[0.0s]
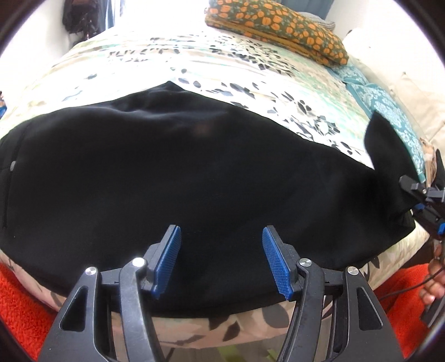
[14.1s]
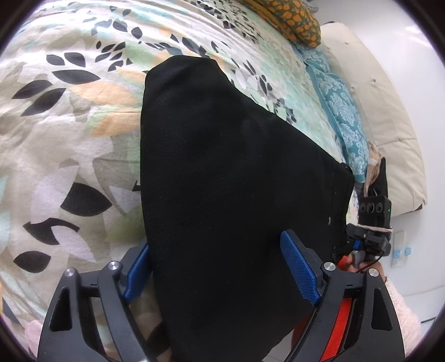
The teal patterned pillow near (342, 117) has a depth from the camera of 0.622 m.
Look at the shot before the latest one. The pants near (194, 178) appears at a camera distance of 0.154 m.
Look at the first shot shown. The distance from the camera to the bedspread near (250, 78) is 0.347 m.
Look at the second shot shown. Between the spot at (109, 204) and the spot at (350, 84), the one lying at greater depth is the spot at (350, 84).
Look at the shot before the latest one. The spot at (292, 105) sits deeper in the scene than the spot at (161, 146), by 0.173 m.
